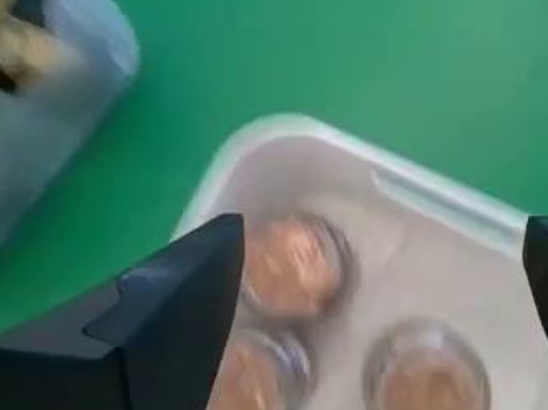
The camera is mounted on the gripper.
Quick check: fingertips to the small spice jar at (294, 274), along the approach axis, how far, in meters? 0.078 m
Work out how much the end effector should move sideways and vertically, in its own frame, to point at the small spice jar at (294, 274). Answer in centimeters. left by 2.0 cm; down by 5.9 cm
